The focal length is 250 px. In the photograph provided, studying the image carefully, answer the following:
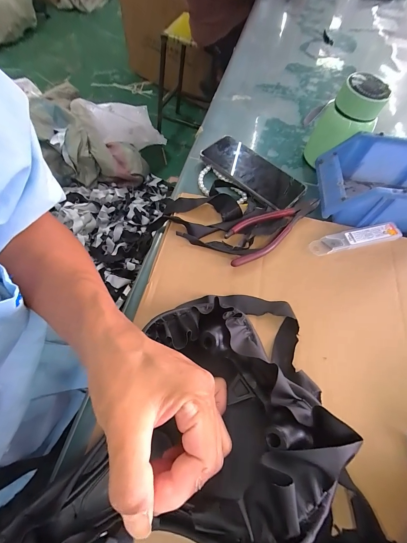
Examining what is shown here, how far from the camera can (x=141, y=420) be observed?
5.17 inches

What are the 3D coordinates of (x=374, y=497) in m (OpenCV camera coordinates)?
(0.144, 0.190, 0.209)

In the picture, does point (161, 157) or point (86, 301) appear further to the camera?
point (161, 157)

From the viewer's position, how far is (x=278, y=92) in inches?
22.26

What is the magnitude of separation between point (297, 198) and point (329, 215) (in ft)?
0.18

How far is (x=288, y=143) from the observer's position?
0.45 meters

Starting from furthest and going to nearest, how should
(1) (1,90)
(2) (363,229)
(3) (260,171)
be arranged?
(3) (260,171), (2) (363,229), (1) (1,90)

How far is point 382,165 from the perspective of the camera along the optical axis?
0.39 m

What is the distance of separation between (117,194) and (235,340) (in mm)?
1183

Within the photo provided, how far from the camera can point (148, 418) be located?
133mm

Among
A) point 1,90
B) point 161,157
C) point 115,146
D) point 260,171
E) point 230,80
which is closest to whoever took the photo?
point 1,90

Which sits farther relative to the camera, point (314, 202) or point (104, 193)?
point (104, 193)

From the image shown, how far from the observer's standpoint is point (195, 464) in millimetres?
133

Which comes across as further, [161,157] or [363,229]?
[161,157]

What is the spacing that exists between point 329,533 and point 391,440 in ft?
0.31

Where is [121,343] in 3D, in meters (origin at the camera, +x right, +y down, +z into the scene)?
(-0.051, 0.045, 0.153)

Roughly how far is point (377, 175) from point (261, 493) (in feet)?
1.52

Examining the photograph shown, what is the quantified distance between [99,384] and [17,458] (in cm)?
28.5

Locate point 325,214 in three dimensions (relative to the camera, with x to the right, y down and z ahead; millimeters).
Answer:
(169, -79, 345)

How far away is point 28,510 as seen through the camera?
172 mm

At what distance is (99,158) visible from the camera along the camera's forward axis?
3.756ft

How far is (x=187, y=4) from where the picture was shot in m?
1.45

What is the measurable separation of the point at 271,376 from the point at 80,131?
1235 millimetres
